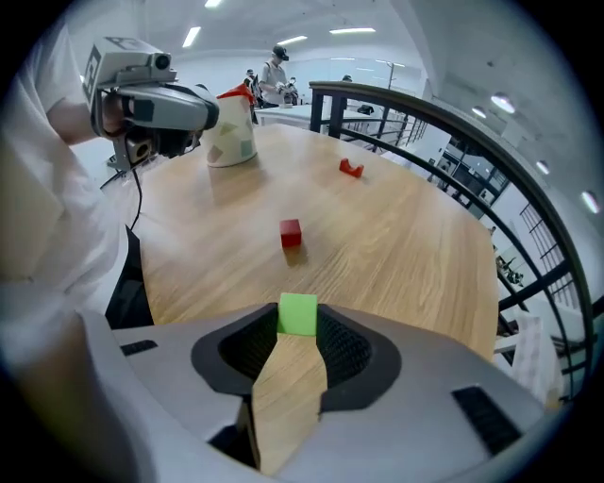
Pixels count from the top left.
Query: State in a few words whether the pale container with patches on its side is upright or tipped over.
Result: standing upright
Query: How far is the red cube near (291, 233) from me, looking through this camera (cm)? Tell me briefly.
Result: Roughly 20.6 cm.
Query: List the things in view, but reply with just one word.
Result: Blocks, table, grippers, container, railing, people, lights
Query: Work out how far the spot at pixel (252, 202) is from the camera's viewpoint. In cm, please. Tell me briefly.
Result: About 28.9 cm from the camera.
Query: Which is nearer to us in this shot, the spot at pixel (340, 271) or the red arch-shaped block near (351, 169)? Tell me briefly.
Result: It's the spot at pixel (340, 271).
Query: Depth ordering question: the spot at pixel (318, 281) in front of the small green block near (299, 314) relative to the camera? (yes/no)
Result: No.
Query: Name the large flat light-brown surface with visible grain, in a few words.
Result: a wooden tabletop
